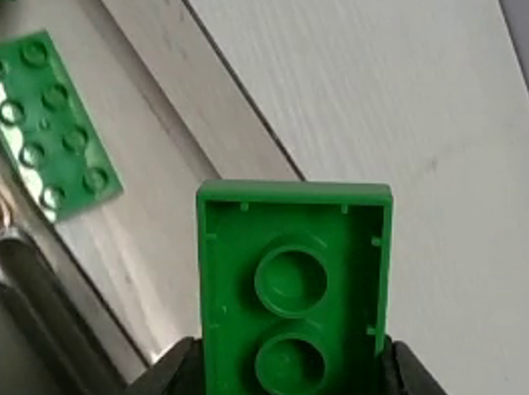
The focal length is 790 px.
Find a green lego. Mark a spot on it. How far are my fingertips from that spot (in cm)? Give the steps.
Where the fingertips would meet: pixel (294, 360), depth ≈ 14.9 cm
Green lego: pixel (293, 250), depth ≈ 13.3 cm
Forward = object depth - fingertip depth = 13.3 - 14.9 = -1.6 cm
Right of the fingertips ≈ 0.1 cm
Down from the fingertips ≈ -2.0 cm
Distance = √(forward² + right² + down²) = √((-1.6)² + 0.1² + (-2.0)²) = 2.6 cm
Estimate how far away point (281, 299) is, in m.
0.133
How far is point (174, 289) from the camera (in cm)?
30.0
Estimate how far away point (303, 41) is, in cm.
33.3
